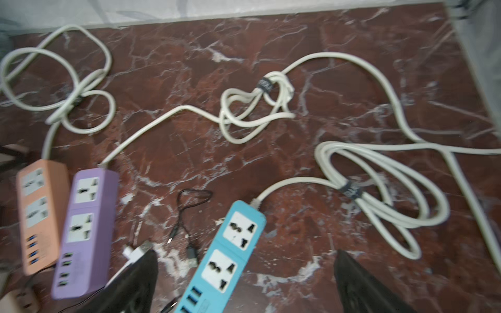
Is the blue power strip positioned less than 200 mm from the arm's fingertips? Yep
